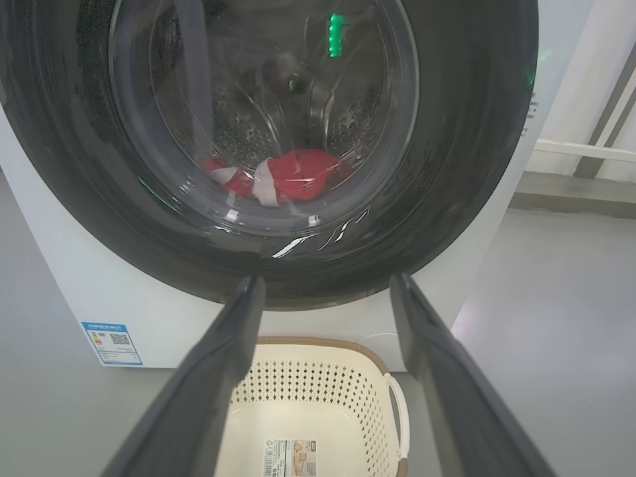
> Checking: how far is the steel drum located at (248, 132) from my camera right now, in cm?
41.6
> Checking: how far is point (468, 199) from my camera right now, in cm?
32.7
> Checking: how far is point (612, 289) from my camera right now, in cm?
83.7
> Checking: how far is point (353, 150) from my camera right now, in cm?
39.9
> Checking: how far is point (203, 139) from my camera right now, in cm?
41.7
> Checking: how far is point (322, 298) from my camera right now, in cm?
40.8
